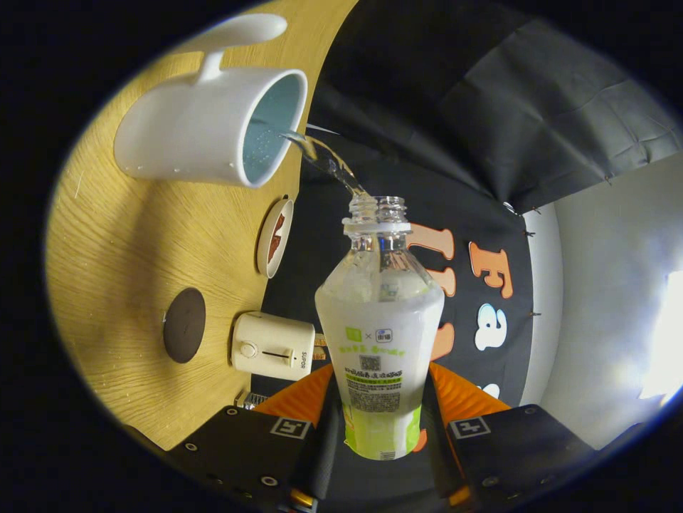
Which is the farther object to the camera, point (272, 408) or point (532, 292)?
point (532, 292)

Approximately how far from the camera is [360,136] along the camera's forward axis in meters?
0.97

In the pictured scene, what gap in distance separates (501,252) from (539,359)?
4.596 ft

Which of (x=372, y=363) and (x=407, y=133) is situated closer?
(x=372, y=363)

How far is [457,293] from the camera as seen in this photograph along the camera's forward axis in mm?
811

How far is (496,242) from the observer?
1055 millimetres

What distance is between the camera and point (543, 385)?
128.1cm

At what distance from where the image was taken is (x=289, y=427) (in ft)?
0.20

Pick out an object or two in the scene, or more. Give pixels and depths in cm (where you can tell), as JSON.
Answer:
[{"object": "uncapped bottle", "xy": [379, 335], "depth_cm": 7.9}, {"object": "cup", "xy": [207, 132]}, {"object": "wooden table", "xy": [128, 242]}]

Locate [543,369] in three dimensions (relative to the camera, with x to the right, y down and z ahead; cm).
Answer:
(182.6, 122.7, 130.4)

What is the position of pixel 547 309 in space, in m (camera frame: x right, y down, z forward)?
(1.806, 0.538, 1.424)

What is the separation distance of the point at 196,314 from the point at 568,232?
292.7 cm

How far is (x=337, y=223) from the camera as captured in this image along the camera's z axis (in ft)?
2.66

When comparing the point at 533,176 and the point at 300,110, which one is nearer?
the point at 300,110

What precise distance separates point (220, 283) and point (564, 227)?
2.92 meters

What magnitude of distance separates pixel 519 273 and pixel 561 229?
158.8 centimetres

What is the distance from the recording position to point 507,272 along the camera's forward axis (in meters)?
1.00

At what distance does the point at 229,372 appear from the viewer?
0.915 feet
